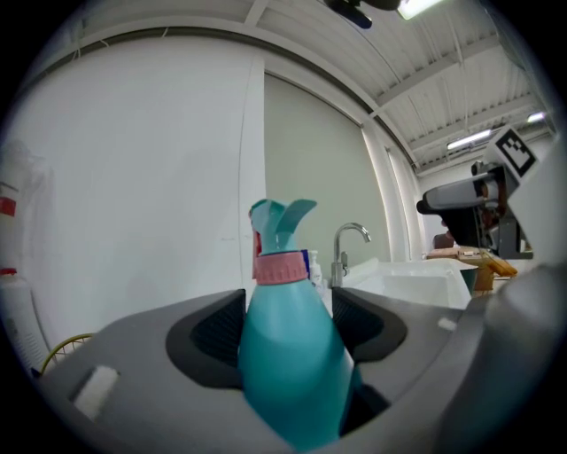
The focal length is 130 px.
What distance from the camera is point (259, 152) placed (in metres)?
0.47

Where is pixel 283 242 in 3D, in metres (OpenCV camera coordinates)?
(-0.001, 0.010, 0.078)

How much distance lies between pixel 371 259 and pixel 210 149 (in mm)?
973

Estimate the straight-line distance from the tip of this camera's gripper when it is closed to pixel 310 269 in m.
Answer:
0.31

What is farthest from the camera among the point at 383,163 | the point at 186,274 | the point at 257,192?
the point at 383,163

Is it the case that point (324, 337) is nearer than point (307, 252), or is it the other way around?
point (324, 337)

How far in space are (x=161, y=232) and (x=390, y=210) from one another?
71.19 inches

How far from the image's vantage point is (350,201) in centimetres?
95.2

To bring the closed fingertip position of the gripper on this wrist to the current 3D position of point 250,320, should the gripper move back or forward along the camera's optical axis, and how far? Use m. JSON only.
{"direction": "back", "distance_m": 0.043}

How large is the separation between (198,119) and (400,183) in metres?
2.87

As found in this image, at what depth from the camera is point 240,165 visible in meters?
0.42

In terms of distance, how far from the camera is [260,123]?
1.611 ft

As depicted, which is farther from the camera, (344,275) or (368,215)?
(368,215)

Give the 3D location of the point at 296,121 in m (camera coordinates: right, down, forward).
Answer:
(0.076, -0.766, 0.826)

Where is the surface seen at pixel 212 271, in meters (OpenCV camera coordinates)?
(-0.202, 0.126, 0.329)

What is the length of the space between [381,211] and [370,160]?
2.136 ft

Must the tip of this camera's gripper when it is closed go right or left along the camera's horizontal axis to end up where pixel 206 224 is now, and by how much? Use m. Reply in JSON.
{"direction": "left", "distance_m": 0.230}

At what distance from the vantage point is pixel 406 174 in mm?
1838

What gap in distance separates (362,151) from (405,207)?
55.99 inches

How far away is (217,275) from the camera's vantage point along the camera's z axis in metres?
0.33

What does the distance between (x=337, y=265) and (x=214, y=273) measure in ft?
1.42

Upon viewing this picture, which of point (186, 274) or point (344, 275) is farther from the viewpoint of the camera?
point (344, 275)

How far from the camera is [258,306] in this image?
6.8cm

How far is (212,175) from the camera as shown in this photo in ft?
1.21

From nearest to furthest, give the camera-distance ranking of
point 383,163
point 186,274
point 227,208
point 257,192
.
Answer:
point 186,274 < point 227,208 < point 257,192 < point 383,163

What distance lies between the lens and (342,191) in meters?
0.92

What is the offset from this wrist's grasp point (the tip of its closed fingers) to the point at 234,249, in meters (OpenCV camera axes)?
(-0.158, 0.015, 0.260)
